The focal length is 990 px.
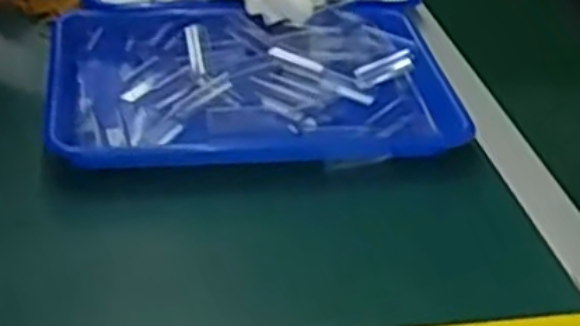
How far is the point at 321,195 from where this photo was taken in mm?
750

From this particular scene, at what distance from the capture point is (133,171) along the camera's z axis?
2.485ft

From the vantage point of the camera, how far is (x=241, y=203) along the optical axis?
0.73m

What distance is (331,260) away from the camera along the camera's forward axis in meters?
0.72

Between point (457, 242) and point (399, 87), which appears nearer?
point (457, 242)

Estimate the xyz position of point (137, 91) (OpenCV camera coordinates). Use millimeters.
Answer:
(-130, -61, 863)

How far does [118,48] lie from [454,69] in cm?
34.7

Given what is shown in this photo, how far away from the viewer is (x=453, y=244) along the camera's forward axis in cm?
72.3

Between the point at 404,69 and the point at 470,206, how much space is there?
187 millimetres

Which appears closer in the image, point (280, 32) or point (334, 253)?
point (334, 253)

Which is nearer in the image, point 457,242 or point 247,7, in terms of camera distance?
point 457,242

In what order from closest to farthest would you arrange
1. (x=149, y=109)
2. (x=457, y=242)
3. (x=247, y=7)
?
(x=457, y=242)
(x=149, y=109)
(x=247, y=7)

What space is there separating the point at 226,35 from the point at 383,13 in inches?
6.56

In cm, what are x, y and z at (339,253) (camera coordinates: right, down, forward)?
(3.6, 6.7, 72.2)

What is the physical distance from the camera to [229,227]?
0.73m

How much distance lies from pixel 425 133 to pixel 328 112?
87 mm

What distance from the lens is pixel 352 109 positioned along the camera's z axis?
2.761 ft

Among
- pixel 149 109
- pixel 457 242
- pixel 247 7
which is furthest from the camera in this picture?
pixel 247 7

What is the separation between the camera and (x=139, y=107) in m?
0.83

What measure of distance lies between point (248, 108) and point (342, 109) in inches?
3.19

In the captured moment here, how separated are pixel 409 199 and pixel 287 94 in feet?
0.50

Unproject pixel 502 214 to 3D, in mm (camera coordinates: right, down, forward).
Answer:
(158, 38, 727)

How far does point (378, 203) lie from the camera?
74.7cm
